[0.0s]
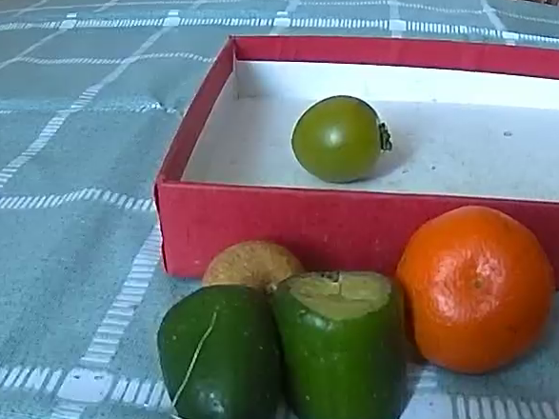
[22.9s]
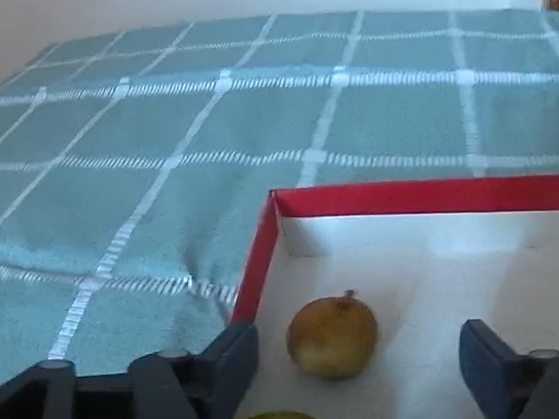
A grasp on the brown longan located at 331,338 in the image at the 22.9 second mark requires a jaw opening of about 3.1 cm.
